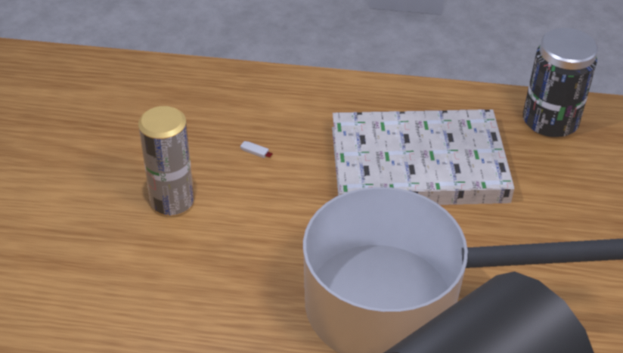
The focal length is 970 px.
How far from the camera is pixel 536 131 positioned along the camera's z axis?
49.59 inches

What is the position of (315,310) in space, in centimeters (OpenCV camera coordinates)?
(0.4, 14.0, 100.9)

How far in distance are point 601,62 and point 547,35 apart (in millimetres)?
1644

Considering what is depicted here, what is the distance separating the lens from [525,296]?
1.609 ft

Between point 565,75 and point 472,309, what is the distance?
2.471ft

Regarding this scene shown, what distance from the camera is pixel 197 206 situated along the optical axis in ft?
3.83

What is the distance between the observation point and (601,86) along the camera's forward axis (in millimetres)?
2677

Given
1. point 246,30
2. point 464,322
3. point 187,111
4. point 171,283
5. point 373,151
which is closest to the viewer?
point 464,322

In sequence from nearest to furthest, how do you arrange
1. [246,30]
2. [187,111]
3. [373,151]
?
[373,151]
[187,111]
[246,30]

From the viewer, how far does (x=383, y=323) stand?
3.140 feet

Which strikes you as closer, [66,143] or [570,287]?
[570,287]

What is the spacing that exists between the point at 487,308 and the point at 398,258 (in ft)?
2.04

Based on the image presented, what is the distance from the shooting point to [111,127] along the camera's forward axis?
1.26 meters

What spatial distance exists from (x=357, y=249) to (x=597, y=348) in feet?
0.93

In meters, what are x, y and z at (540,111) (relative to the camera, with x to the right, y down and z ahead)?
(0.292, -0.083, 1.236)

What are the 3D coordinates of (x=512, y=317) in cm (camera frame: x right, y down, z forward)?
(10.0, 7.0, 48.1)

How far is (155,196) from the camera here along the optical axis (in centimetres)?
113.4

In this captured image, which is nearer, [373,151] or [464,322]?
[464,322]

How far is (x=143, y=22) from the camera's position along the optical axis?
9.380 ft

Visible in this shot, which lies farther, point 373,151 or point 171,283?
point 373,151

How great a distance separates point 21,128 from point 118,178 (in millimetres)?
165

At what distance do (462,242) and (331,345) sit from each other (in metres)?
0.17

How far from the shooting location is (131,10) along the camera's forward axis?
2898 mm
